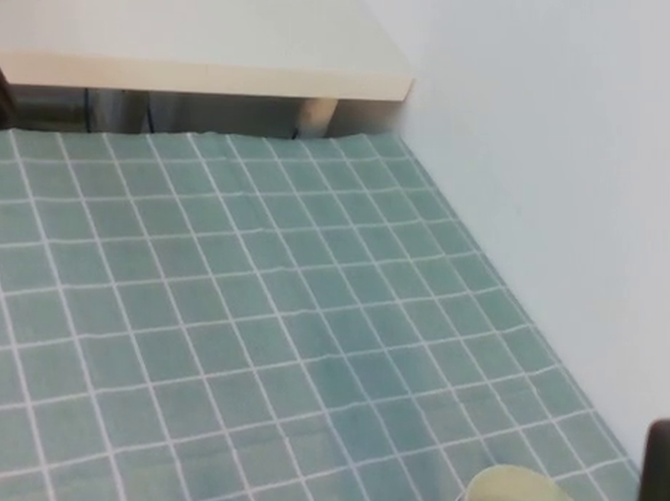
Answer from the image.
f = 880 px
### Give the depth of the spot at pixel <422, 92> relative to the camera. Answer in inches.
The camera sees the spot at pixel <422, 92> at a depth of 35.3 inches.

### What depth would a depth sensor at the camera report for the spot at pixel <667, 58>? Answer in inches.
In camera coordinates, the spot at pixel <667, 58> has a depth of 25.1 inches.

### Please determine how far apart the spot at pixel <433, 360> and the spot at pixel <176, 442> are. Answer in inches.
The vector from the spot at pixel <433, 360> to the spot at pixel <176, 442> has a length of 9.0 inches.

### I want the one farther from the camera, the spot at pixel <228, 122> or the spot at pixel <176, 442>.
Comparing how far the spot at pixel <228, 122> and the spot at pixel <176, 442> are from the camera, the farther is the spot at pixel <228, 122>.

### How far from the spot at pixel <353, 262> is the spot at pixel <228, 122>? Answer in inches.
The distance separating the spot at pixel <228, 122> and the spot at pixel <353, 262> is roughly 9.1 inches.

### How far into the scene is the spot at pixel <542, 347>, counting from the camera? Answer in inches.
The camera is separated from the spot at pixel <542, 347> by 29.9 inches.

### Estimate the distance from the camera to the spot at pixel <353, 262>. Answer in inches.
The z-distance from the camera to the spot at pixel <353, 262> is 30.0 inches.

